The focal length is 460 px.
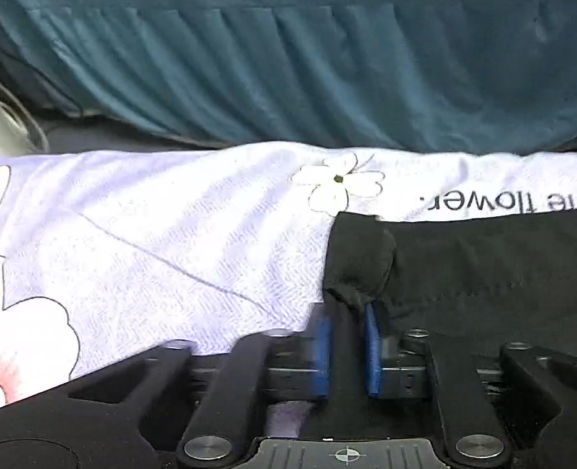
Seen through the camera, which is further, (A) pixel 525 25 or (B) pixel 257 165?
(A) pixel 525 25

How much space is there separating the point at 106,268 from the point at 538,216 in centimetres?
18.5

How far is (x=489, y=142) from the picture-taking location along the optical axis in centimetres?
63.3

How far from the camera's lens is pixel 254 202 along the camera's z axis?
0.206m

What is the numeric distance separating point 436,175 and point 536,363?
128 millimetres

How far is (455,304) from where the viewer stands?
5.66 inches

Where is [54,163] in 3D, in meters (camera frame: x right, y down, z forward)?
(-0.136, -0.038, 0.239)

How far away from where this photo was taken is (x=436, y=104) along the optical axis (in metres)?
0.623

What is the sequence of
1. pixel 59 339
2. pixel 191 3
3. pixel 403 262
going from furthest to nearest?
pixel 191 3 → pixel 59 339 → pixel 403 262

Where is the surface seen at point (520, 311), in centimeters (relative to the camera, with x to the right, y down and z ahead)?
(7.6, 2.7, 13.7)

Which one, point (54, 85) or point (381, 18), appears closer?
point (381, 18)

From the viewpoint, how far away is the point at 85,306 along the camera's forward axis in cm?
19.5

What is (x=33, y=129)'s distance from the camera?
0.902 meters

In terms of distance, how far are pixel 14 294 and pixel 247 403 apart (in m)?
0.184

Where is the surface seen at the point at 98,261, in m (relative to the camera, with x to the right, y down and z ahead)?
(-0.090, 0.014, 0.204)

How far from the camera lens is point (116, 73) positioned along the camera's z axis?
866 millimetres

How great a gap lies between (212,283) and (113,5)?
71.5 centimetres

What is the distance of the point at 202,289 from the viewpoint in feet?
0.627

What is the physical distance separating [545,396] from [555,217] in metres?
0.102

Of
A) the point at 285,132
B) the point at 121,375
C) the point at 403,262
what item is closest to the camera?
the point at 121,375

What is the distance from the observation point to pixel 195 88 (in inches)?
32.37

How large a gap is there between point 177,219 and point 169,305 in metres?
0.041

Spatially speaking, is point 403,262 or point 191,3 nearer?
point 403,262
